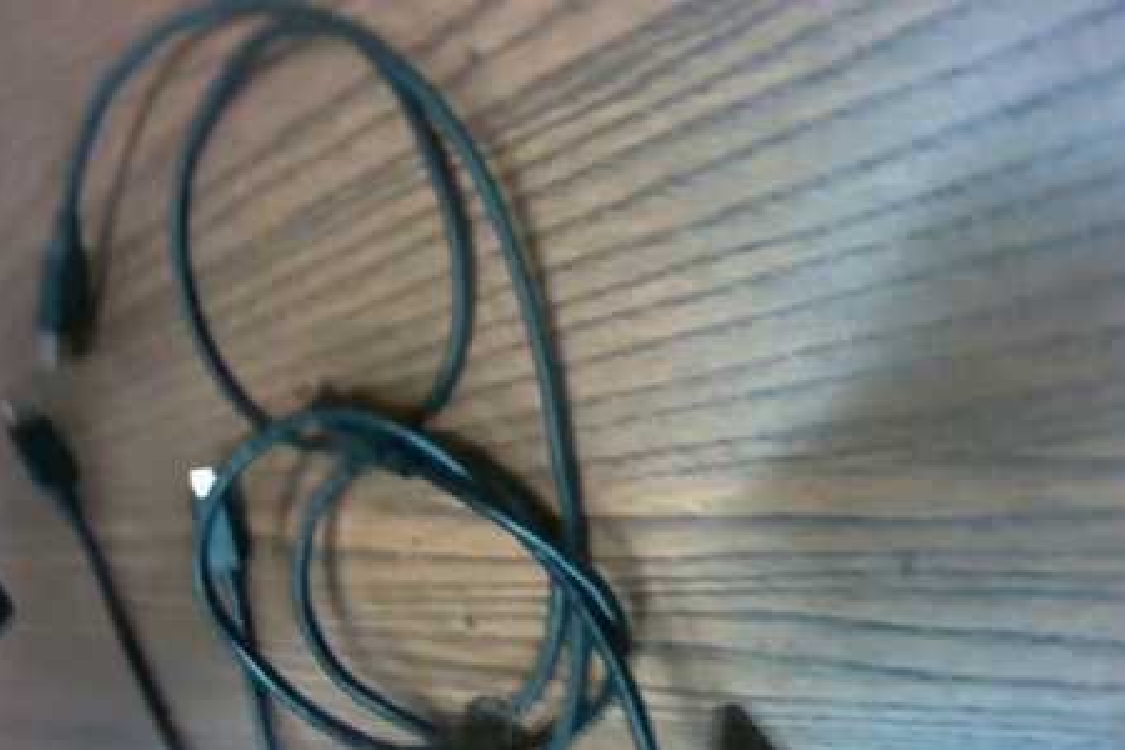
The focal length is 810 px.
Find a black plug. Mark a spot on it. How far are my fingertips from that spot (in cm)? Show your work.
Where the fingertips would meet: at (623, 743), depth ≈ 9.5 cm
Black plug: at (68, 303), depth ≈ 23.9 cm
Forward = object depth - fingertip depth = 23.9 - 9.5 = 14.4 cm
Right of the fingertips ≈ -16.6 cm
Down from the fingertips ≈ -7.7 cm
Straight-line distance = sqrt(forward^2 + right^2 + down^2) = sqrt(14.4^2 + (-16.6)^2 + (-7.7)^2) = 23.3 cm
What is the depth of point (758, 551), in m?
0.17
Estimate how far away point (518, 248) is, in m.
0.18
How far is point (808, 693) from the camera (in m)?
0.18
